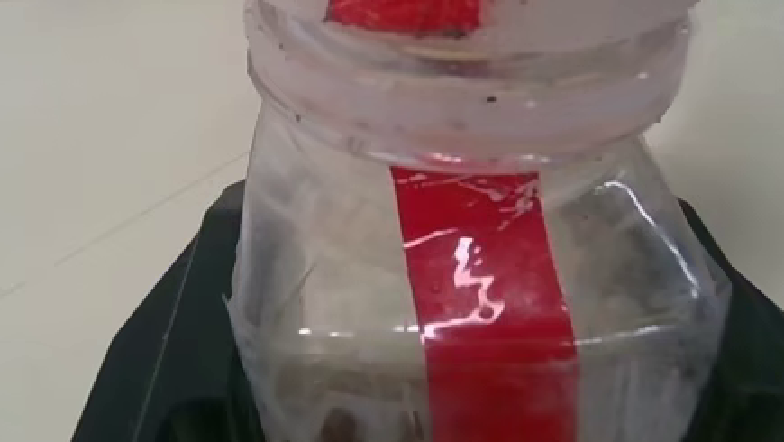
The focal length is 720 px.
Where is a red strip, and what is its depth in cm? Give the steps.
Position in the image: (505, 439)
Edge pixels: (428, 368), (573, 349)
Span in pixels = sqrt((573 - 428)**2 + (368 - 349)**2) = 146 px
Physical span ~ 1.2 cm
Depth = focal length * physical span / span in pixels = 720 * 1.2 / 146 = 5.9 cm
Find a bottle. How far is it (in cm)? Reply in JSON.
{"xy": [476, 307], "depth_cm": 5.7}
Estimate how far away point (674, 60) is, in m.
0.063
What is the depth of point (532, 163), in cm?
6.1
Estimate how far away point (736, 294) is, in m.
0.066
